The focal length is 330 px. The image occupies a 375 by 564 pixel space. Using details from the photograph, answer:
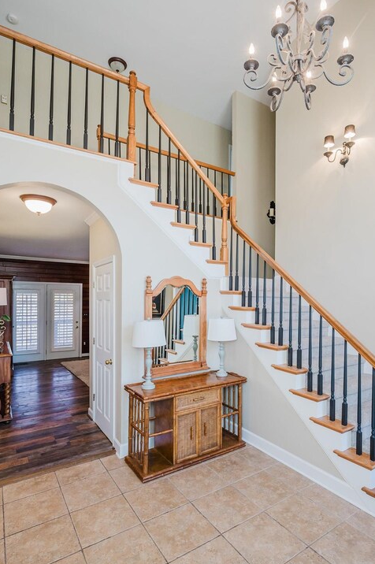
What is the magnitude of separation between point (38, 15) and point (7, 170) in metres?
3.02

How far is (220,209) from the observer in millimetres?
5727

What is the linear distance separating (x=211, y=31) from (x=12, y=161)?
3830 mm

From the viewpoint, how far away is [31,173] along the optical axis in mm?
2866

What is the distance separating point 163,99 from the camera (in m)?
5.72

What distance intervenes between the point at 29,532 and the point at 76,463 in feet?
2.99

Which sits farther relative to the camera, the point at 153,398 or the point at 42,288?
the point at 42,288

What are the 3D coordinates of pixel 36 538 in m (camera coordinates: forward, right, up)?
(2.27, -0.98, -1.67)

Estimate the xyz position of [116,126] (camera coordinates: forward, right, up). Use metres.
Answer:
(3.50, -0.73, 1.63)

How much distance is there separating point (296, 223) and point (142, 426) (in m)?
3.33

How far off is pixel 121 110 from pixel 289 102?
8.56ft

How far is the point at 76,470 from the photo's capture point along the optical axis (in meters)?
3.09

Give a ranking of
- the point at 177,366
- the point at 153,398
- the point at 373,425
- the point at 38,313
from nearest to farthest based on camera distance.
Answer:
1. the point at 373,425
2. the point at 153,398
3. the point at 177,366
4. the point at 38,313

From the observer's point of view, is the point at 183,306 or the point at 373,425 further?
the point at 183,306

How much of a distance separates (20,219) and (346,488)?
5.58 m

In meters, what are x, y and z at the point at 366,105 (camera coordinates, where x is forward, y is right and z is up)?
(3.78, 2.14, 2.10)

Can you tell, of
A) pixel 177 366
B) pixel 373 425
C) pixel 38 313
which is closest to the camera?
pixel 373 425

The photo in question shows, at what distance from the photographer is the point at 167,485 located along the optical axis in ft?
9.20

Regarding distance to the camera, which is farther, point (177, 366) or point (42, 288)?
point (42, 288)

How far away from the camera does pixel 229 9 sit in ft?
15.0

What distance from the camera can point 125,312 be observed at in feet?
10.7

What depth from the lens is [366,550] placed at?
6.72ft

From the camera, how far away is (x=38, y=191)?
4.17 meters
